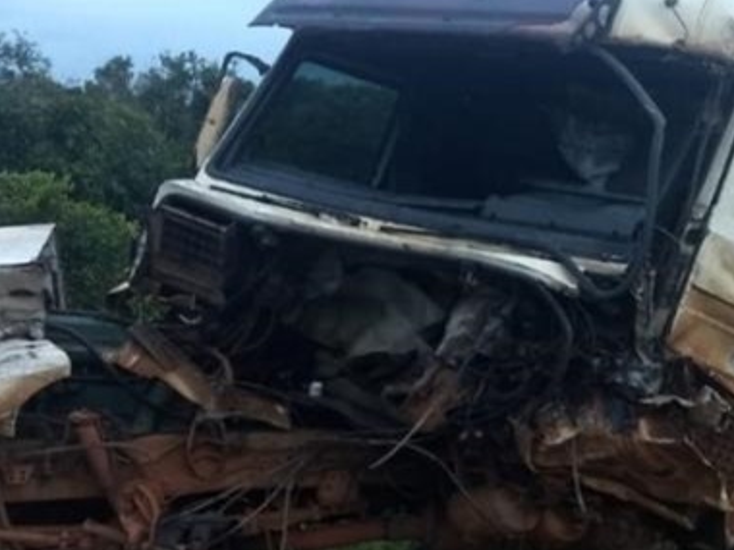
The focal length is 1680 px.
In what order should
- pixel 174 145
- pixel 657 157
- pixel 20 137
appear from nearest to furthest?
1. pixel 657 157
2. pixel 174 145
3. pixel 20 137

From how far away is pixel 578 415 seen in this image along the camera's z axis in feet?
19.8

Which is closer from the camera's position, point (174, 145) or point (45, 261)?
point (45, 261)

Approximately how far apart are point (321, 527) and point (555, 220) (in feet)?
5.00

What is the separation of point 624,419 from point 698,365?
334 mm

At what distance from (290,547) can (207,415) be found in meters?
0.65

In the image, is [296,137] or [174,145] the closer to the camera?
[296,137]

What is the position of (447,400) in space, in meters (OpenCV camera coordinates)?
(0.29, 0.45, 6.07)

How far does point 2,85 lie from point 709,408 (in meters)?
27.9

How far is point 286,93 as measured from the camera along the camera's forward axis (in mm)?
6950

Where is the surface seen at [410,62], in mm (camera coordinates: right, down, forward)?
(178, -852, 6818)

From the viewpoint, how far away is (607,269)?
596 centimetres

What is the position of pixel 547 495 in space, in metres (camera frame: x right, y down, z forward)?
(0.70, 0.85, 6.46)

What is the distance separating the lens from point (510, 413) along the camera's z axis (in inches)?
242

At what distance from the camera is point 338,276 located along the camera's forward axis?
21.0ft

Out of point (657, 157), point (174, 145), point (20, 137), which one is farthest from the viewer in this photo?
point (20, 137)

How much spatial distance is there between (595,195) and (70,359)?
211cm

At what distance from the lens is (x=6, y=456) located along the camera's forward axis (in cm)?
624

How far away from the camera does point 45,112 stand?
1083 inches

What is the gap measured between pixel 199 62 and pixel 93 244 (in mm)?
16885

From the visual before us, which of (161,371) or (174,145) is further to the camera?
(174,145)

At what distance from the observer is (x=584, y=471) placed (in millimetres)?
6201

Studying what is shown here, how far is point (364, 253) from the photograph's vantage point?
20.5 ft
